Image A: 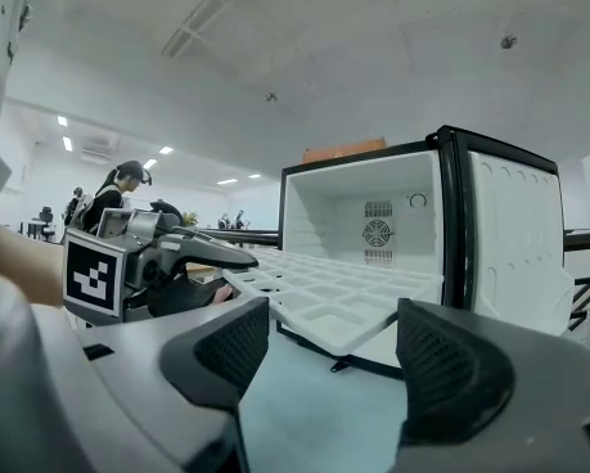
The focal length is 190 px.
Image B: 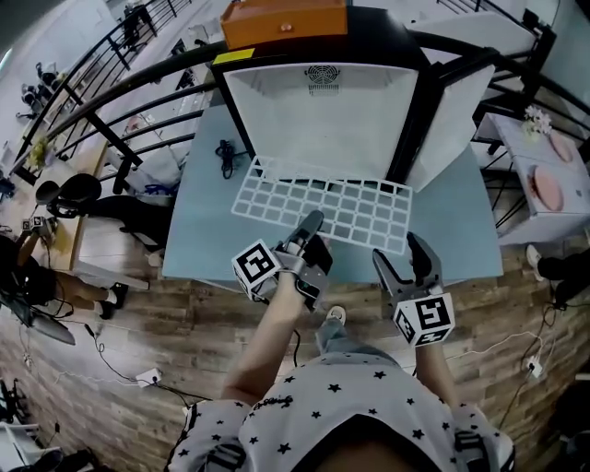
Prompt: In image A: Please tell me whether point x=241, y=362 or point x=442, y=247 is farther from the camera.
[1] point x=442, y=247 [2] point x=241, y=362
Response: [1] point x=442, y=247

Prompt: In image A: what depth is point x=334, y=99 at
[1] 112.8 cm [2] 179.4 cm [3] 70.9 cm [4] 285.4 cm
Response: [4] 285.4 cm

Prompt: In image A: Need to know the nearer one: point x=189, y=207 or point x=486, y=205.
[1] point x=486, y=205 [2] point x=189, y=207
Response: [1] point x=486, y=205

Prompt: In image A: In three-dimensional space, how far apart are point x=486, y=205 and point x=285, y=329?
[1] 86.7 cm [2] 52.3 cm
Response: [2] 52.3 cm

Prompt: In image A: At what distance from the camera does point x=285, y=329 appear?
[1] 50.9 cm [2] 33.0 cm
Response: [1] 50.9 cm

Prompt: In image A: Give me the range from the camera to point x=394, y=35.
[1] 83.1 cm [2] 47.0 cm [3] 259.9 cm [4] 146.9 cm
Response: [4] 146.9 cm

